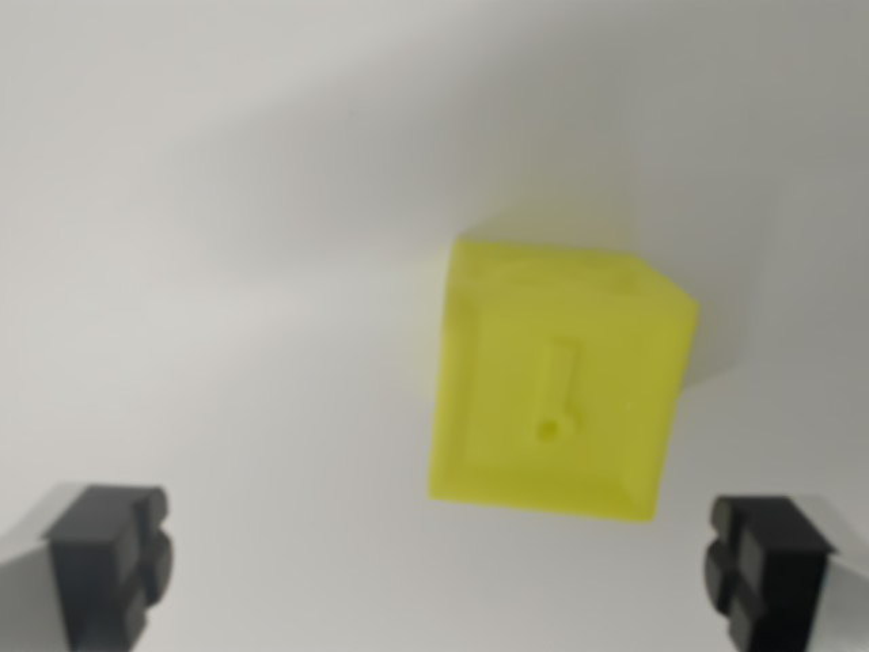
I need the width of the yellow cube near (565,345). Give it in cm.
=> 5.0 centimeters
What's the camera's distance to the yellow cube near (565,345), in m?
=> 0.146 meters
